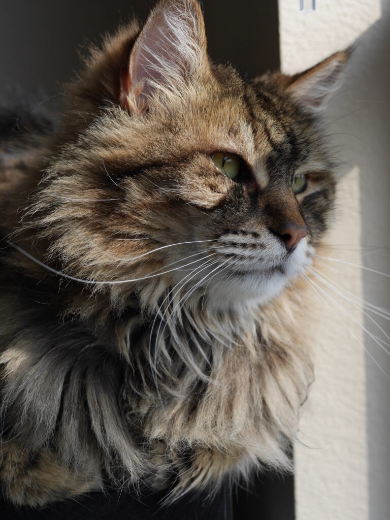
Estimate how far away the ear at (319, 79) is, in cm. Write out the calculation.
Opposite edges: (351, 47), (305, 109)
Actual size: about 4.5 cm
Apparent size = sqrt((351 - 305)^2 + (109 - 47)^2) = 77 px
Focal length: about 750 px
Depth = focal length * actual size / apparent size = 750 * 4.5 / 77 = 43.8 cm
